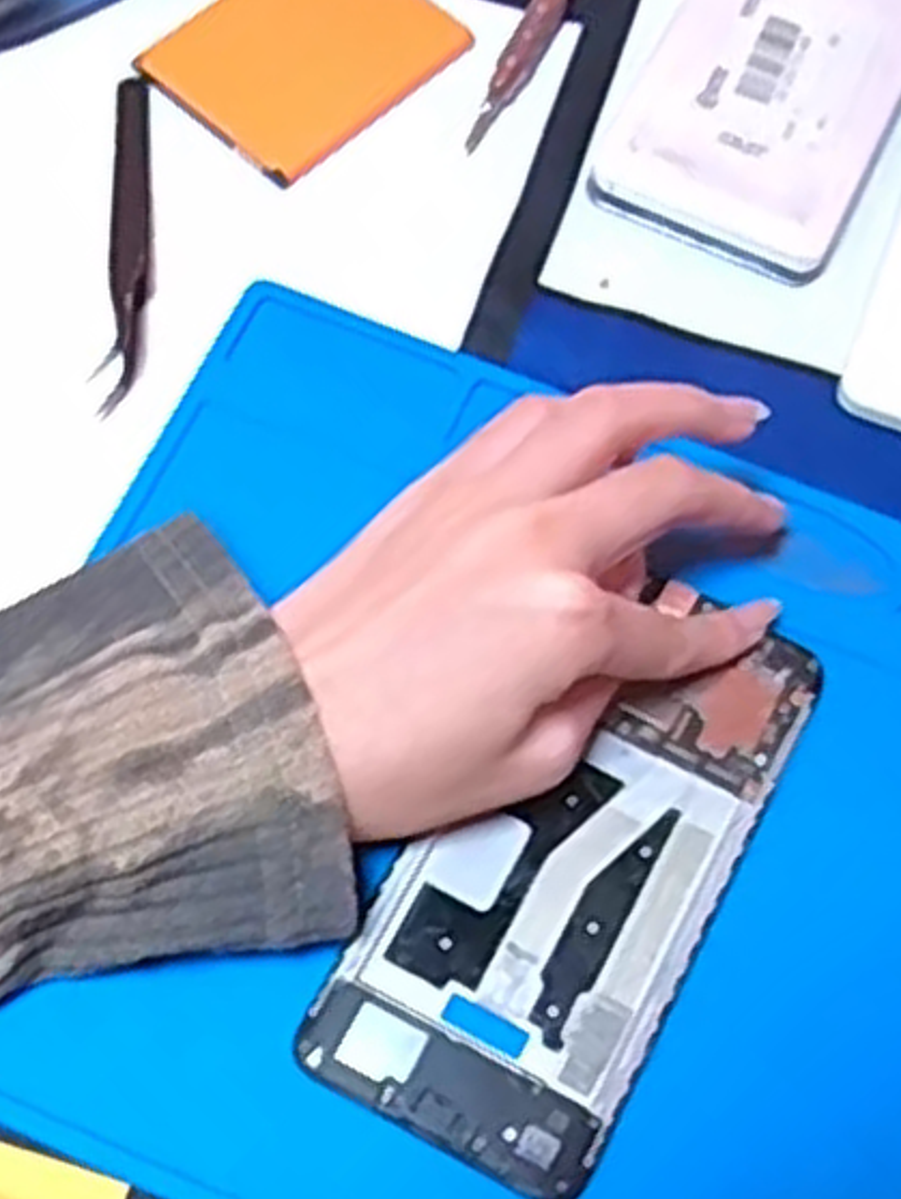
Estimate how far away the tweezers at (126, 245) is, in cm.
39.7
